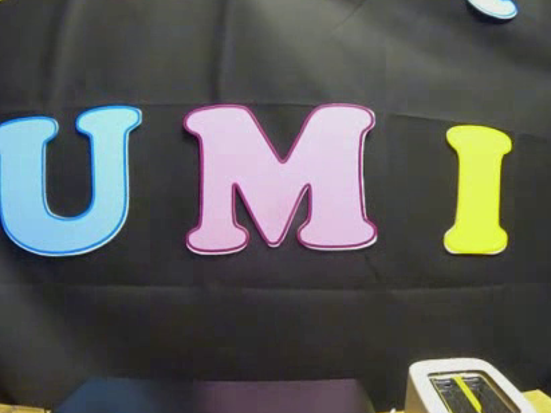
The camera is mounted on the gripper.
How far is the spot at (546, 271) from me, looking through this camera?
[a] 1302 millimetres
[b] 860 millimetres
b
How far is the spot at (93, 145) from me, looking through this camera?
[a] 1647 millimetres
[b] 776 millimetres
b
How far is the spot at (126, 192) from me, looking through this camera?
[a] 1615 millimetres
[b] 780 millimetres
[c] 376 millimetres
b
